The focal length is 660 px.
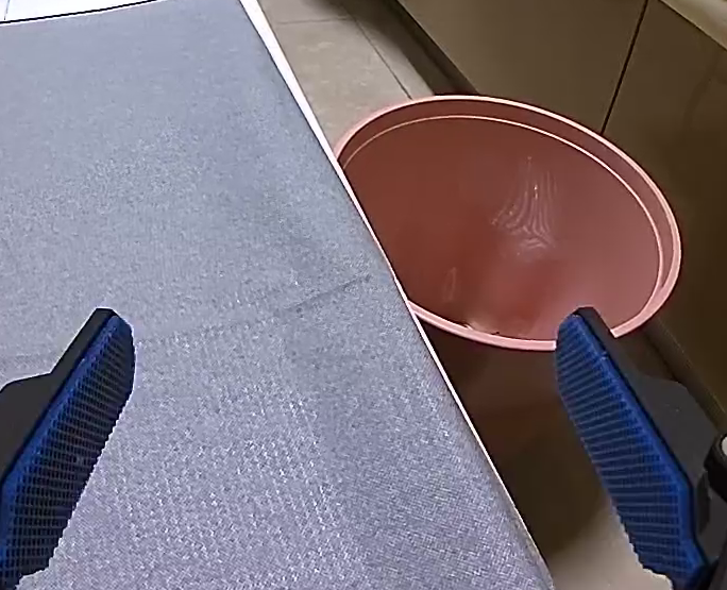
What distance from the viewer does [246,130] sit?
0.371 m

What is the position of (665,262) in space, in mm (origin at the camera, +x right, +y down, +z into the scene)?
(202, -14, 408)

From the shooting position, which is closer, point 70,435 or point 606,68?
point 70,435

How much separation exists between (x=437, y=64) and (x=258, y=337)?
865mm

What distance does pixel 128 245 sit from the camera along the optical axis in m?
0.316

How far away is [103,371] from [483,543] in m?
0.169

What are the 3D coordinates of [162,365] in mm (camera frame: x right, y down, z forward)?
(-85, 32, 272)

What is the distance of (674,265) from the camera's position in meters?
0.397

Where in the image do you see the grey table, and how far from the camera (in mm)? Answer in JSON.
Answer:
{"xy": [7, 217], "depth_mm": 315}

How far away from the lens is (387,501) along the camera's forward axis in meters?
0.238

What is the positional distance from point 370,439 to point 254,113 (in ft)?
0.716

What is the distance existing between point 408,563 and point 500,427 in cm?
24.6

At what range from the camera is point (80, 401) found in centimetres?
9.3

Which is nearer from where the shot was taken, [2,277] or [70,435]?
[70,435]

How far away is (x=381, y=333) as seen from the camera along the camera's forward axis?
281mm

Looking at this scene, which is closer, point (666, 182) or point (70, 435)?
point (70, 435)

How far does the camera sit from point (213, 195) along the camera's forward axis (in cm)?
34.1

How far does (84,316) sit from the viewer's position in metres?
0.284
